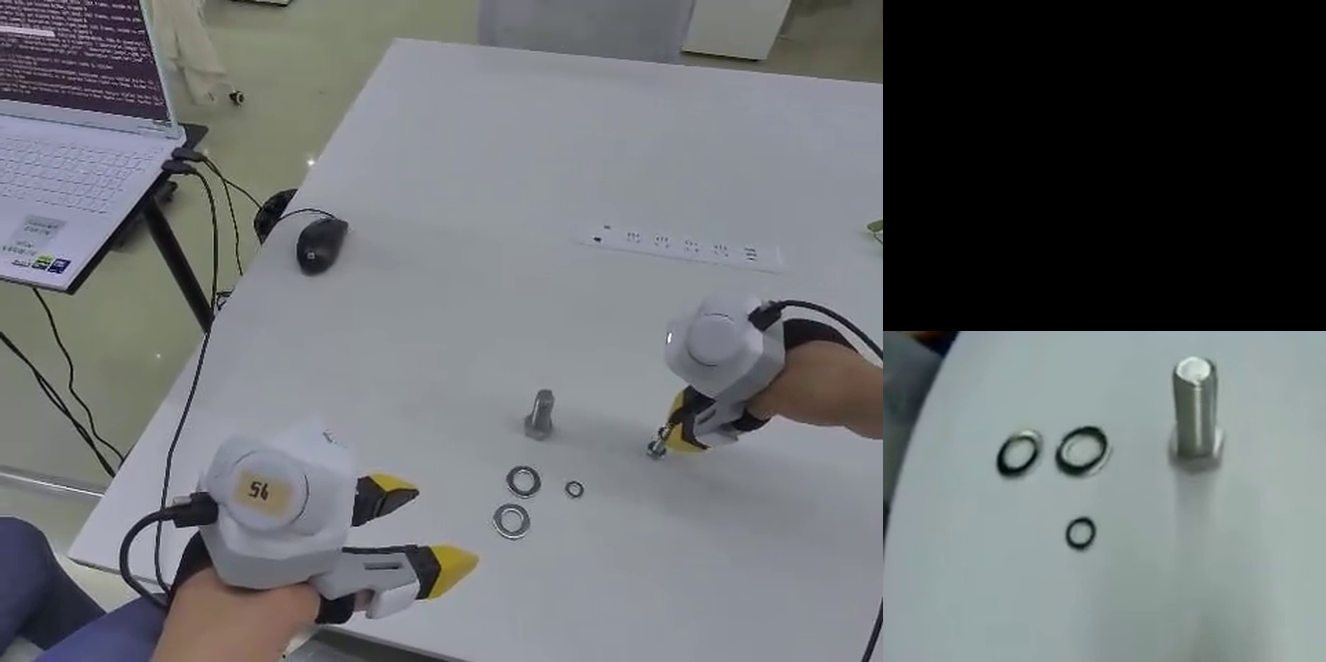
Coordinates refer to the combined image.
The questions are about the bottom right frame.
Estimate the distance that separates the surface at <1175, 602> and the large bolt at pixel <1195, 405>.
The distance is about 9.5 centimeters.
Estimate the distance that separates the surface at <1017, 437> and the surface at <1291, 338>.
The distance is about 21.4 centimeters.
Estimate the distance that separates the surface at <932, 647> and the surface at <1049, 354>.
The distance is about 23.2 centimeters.
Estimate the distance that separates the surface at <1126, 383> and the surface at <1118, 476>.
The distance is about 7.3 centimeters.
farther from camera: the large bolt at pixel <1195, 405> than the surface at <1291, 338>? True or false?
False
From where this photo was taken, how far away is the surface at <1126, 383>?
About 22.7 centimeters from the camera.
